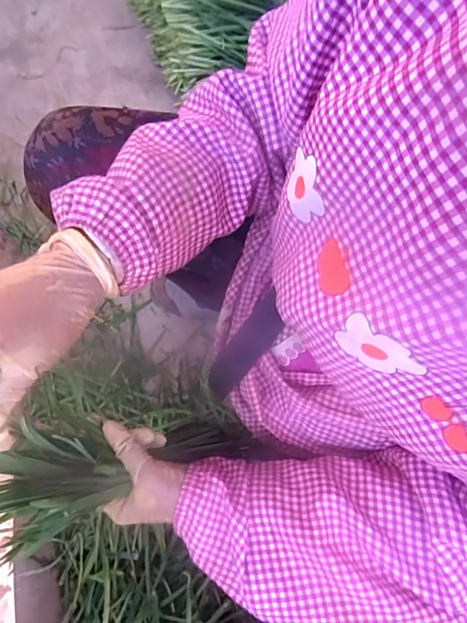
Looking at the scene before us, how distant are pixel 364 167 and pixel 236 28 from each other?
1.967ft

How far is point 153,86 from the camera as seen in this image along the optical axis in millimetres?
811

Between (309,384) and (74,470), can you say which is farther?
(309,384)

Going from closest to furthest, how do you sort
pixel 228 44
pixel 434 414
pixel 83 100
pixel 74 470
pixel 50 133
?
1. pixel 434 414
2. pixel 74 470
3. pixel 50 133
4. pixel 228 44
5. pixel 83 100

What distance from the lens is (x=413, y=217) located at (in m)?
0.188

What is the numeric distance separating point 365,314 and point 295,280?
0.219 feet

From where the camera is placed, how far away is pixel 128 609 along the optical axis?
59.2cm

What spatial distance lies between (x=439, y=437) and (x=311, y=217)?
145 millimetres

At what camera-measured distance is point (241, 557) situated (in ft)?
1.092

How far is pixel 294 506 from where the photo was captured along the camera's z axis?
1.130ft

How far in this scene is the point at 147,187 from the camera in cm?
28.2

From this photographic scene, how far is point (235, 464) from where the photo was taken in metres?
0.392

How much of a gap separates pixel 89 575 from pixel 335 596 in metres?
0.412

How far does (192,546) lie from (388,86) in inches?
13.53

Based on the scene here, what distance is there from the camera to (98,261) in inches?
10.42

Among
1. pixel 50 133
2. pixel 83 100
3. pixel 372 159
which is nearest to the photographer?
pixel 372 159

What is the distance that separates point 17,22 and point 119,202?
83.3cm

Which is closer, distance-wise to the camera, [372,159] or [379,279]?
[372,159]

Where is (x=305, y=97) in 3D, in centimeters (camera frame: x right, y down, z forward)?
(4.5, -13.8, 28.4)

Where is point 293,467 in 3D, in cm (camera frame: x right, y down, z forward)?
(5.1, 13.6, 38.6)

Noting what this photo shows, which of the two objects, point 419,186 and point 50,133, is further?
point 50,133

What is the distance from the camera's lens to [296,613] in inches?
12.93

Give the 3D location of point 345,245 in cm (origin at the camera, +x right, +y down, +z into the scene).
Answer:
(6.0, -3.6, 24.4)
